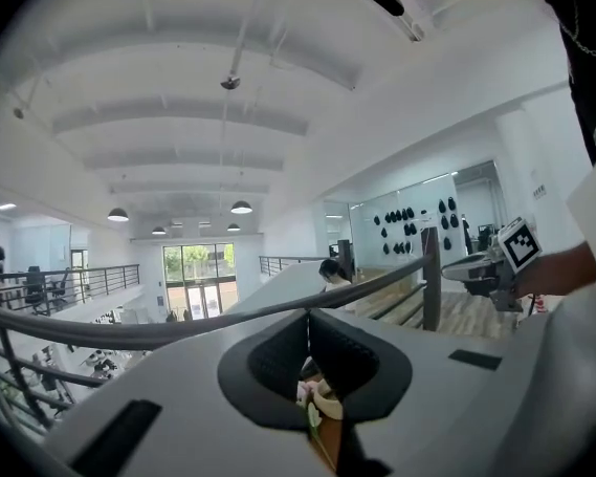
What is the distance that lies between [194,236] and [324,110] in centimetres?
564.6

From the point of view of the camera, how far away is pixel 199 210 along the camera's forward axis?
18.448ft

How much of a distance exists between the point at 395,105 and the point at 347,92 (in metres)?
1.039

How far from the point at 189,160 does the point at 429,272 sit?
4.807m

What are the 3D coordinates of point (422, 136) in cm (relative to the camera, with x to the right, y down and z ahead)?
(129.2, -105.7, 119.6)

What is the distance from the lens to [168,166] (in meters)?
3.137

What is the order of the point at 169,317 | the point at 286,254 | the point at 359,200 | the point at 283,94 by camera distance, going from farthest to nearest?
the point at 169,317, the point at 286,254, the point at 359,200, the point at 283,94

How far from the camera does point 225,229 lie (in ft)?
19.529

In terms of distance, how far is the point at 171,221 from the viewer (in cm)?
510.9

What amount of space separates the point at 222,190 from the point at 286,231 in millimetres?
2391

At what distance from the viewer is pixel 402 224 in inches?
126.02

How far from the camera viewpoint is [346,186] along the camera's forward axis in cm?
253.4

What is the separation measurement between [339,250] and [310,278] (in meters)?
0.671

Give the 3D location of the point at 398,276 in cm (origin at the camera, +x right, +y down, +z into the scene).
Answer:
(62.6, 24.1, 87.5)

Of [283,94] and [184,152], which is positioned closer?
[283,94]

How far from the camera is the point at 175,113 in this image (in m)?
1.873

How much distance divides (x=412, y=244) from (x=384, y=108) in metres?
2.785

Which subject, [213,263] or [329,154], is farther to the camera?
[213,263]

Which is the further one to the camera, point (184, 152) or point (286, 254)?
point (286, 254)

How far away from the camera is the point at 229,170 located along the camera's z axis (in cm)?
400.1

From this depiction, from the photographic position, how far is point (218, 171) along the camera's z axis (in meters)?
3.951

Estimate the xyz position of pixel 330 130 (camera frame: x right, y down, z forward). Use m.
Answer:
(0.558, -1.900, 2.411)

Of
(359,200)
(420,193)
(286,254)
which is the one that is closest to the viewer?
(420,193)
